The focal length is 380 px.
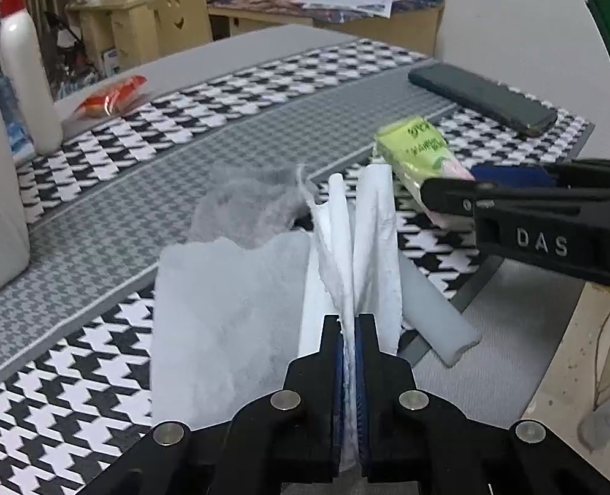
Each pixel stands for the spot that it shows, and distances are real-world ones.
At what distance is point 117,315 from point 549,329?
221mm

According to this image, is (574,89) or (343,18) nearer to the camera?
(343,18)

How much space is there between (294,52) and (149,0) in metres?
1.457

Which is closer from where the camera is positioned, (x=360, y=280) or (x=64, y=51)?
(x=360, y=280)

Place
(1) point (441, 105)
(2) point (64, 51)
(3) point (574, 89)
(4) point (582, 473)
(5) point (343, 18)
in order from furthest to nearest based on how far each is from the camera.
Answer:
(2) point (64, 51), (3) point (574, 89), (5) point (343, 18), (1) point (441, 105), (4) point (582, 473)

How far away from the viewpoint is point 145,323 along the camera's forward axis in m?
0.174

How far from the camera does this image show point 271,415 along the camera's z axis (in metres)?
0.076

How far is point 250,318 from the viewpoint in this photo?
0.532 feet

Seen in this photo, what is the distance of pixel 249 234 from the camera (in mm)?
202

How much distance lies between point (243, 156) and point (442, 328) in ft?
0.627

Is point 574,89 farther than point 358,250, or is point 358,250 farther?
point 574,89

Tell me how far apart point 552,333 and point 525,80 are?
1053 mm

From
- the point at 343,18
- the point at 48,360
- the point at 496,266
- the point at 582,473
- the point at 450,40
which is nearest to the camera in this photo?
the point at 582,473

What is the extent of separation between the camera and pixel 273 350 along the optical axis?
0.491ft

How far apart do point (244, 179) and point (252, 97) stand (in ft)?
0.549

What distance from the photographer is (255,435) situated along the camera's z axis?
70mm

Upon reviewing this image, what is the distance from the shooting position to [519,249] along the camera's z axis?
11.4 cm

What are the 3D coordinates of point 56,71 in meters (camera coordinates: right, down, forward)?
(-2.111, -1.392, 2.371)

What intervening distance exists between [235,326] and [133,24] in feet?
5.872

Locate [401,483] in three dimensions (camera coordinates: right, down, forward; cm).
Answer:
(3.3, 9.0, 11.9)

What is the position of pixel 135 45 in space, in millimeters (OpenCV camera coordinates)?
(-829, -933, 1472)

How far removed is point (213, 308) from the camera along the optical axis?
168 millimetres

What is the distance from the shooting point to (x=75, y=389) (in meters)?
0.146
